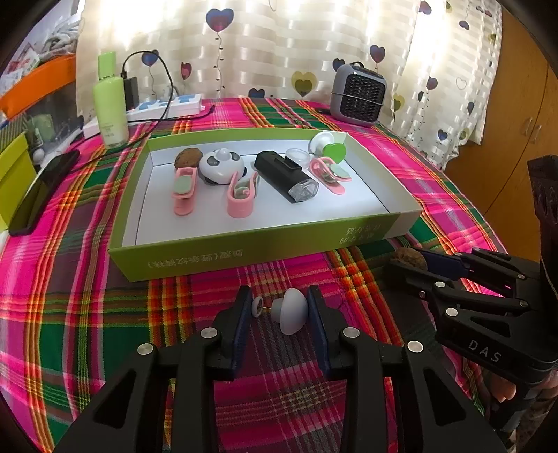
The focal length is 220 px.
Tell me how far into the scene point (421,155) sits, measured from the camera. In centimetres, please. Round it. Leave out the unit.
37
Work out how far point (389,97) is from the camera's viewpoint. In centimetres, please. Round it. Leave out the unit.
48
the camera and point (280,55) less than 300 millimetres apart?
no
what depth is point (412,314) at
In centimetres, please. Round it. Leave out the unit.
13
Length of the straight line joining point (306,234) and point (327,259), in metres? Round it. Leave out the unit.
0.04
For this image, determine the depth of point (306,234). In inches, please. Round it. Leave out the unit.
5
